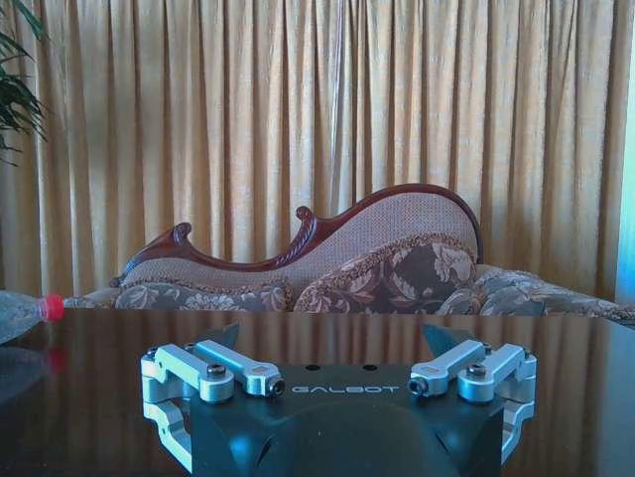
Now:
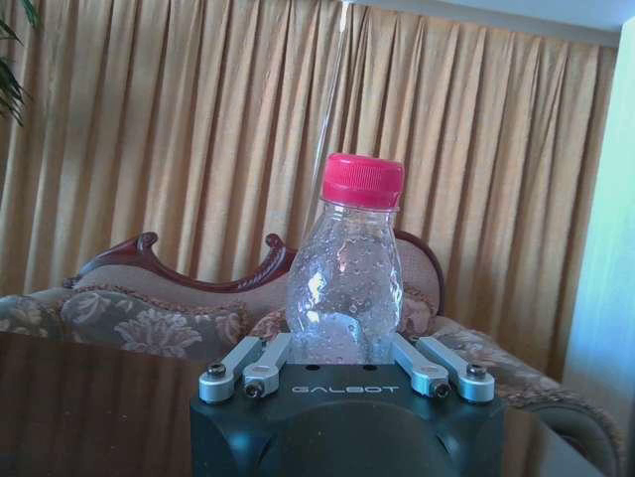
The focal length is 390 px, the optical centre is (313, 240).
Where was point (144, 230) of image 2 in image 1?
[176, 223]
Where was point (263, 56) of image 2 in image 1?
[264, 33]
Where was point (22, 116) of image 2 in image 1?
[44, 130]
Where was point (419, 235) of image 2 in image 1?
[447, 187]
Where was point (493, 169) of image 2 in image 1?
[514, 110]
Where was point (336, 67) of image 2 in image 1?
[339, 31]
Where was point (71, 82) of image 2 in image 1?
[84, 91]
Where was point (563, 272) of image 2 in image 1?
[600, 205]
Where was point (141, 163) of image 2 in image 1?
[162, 159]
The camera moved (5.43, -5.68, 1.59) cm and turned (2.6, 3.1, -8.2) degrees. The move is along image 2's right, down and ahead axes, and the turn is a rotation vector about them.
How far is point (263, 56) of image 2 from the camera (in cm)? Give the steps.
Match in image 1: (264, 33)
Lens distortion: small
Corrected for the turn = (264, 33) rotated by (-2.6, -3.1, 8.2) degrees = (272, 48)
Shift in x = 272 - 263 = 9 px, too small to triangulate
Estimated depth ≈ 223.5 cm
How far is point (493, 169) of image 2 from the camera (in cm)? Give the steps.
Match in image 1: (514, 110)
Lens distortion: small
Corrected for the turn = (514, 110) rotated by (-2.6, -3.1, 8.2) degrees = (500, 160)
Shift in y = 160 - 169 = -9 px, too small to triangulate
Estimated depth ≈ 230.9 cm
